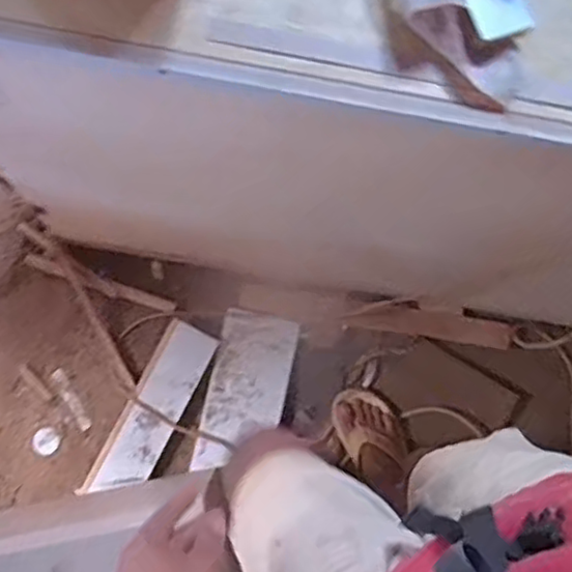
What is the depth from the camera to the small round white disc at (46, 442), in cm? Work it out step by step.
Edges: (45, 426), (45, 457)
True size across the view ≈ 6.0 cm
Size in pixels = 457 - 426 = 31 px
Focal length ≈ 680 px
Distance = focal length * true size / size in pixels = 680 * 6.0 / 31 = 131.6 cm
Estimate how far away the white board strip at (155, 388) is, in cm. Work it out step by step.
Edges: (194, 327), (105, 490)
True size across the view ≈ 36.8 cm
Size in pixels = sqrt((194 - 105)^2 + (490 - 327)^2) = 186 px
Distance = focal length * true size / size in pixels = 680 * 36.8 / 186 = 134.5 cm
